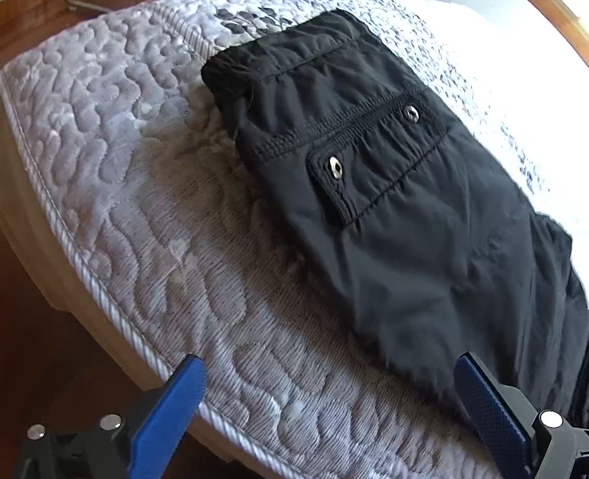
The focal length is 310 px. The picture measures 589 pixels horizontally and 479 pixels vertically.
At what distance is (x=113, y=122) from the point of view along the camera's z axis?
0.174 metres

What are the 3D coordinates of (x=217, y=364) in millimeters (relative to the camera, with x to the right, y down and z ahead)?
(-41, 64, 149)

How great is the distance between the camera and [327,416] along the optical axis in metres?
0.156

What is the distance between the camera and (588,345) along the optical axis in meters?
0.239

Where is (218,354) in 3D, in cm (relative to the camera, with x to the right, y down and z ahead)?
(-4.0, 5.9, 15.1)

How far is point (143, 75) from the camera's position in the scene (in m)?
0.195

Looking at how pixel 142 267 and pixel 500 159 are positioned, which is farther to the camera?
pixel 500 159

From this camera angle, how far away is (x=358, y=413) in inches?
6.37

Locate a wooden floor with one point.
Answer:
[4, 327]

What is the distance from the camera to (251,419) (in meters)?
0.146

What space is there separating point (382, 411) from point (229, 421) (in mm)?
94

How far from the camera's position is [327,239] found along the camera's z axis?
15.6cm

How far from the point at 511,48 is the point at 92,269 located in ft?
4.347

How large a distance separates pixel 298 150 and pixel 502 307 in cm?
18.3

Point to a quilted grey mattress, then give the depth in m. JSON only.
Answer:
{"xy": [140, 205], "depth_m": 0.163}

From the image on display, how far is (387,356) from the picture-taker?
0.158m

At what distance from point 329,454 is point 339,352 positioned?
2.47 inches

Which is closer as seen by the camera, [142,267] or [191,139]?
[142,267]

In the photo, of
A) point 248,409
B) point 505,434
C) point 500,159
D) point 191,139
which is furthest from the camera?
point 500,159
